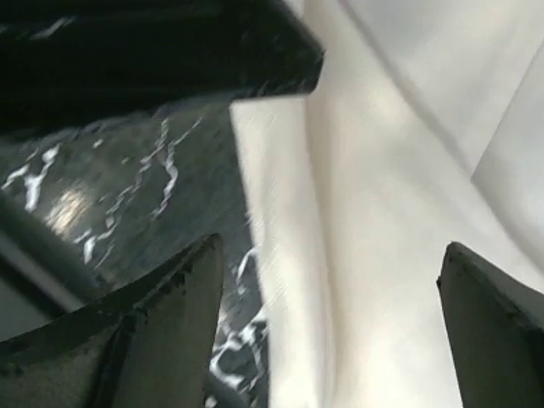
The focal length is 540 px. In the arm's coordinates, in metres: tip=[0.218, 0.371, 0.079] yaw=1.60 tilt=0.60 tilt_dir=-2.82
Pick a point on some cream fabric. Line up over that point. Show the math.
Cream fabric: pixel (539, 19)
Where the gripper would land: (360, 183)
Error right in the picture: about 0.060 m
Error up in the picture: about 0.061 m
Picture right, in the arm's axes = (cos(yaw), sin(yaw)) = (cos(1.60), sin(1.60)) = (-0.029, 1.000)
Picture up, in the arm's axes = (-sin(yaw), cos(yaw)) = (-1.000, -0.029)
Move = error right * picture right + error up * picture up = 0.060 * (-0.029, 1.000) + 0.061 * (-1.000, -0.029) = (-0.063, 0.058) m
Target = tip + move = (0.218, 0.371) + (-0.063, 0.058) = (0.155, 0.429) m
Length of the move = sqrt((-0.063)^2 + 0.058^2) = 0.086 m
Already lined up (within 0.02 m)? 0.086 >= 0.02, so no
